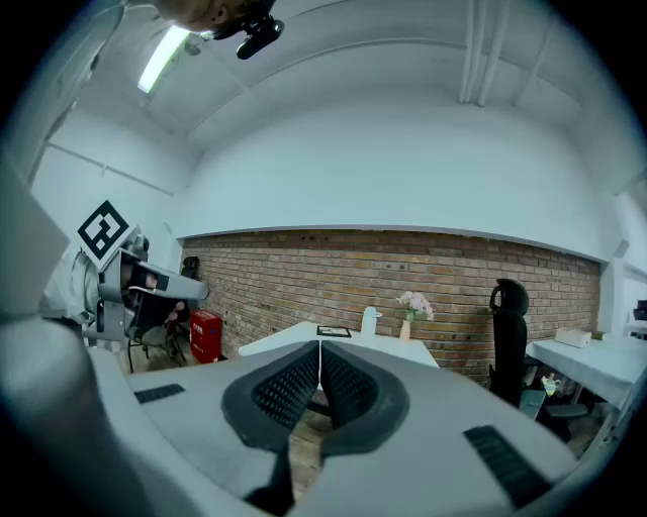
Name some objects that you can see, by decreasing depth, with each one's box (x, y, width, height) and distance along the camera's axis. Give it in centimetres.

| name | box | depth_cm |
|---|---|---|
| red metal cabinet | [190, 310, 32, 54] | 118.8 |
| black picture frame | [316, 325, 36, 13] | 87.4 |
| white jug | [361, 307, 21, 30] | 81.4 |
| flower vase | [399, 319, 11, 22] | 75.2 |

